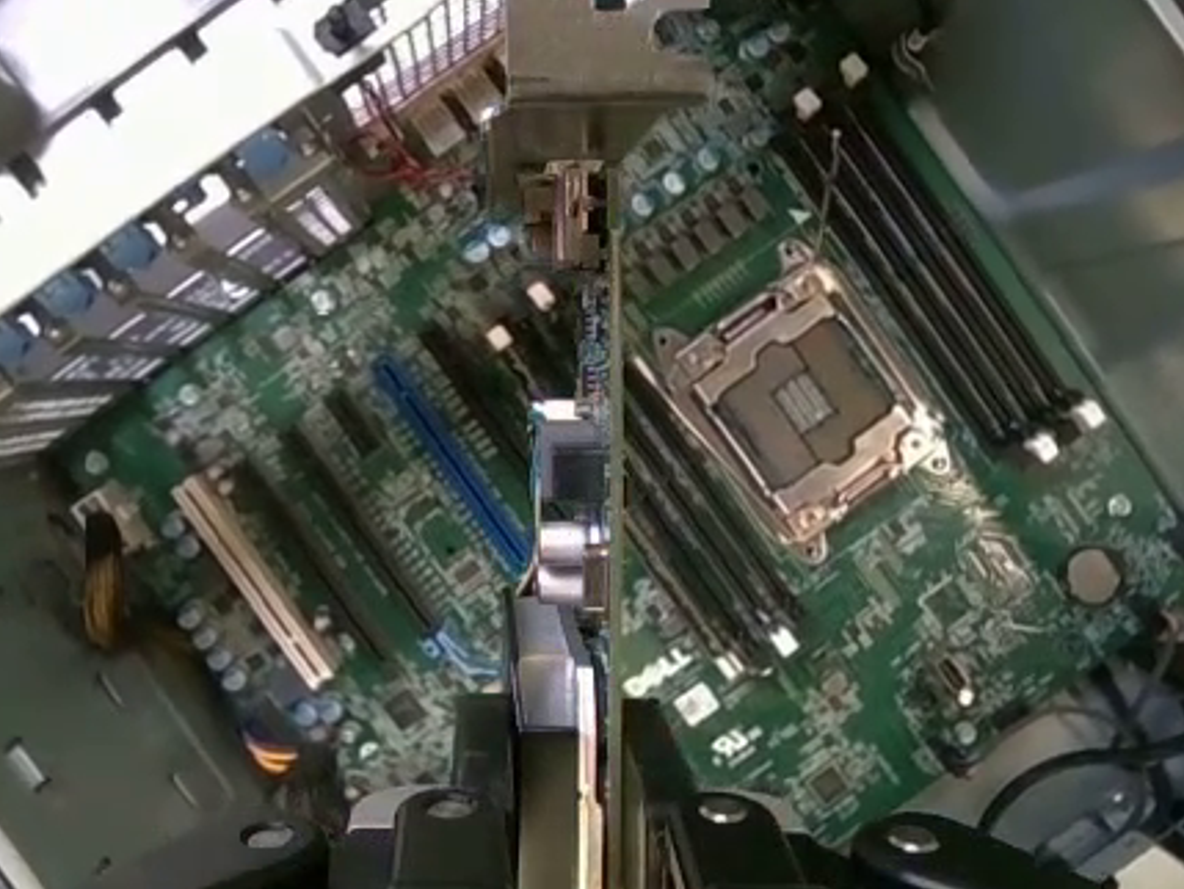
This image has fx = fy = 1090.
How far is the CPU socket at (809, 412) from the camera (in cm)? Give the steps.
True size ≈ 8.1 cm
Edge pixels: (737, 312), (869, 496)
Size in pixels = √((869 - 737)² + (496 - 312)²) = 226 px
Distance = focal length · true size / size in pixels = 1090 · 8.1 / 226 = 39.1 cm
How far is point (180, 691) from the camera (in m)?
0.38
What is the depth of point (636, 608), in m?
0.40
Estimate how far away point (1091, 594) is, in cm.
39.4
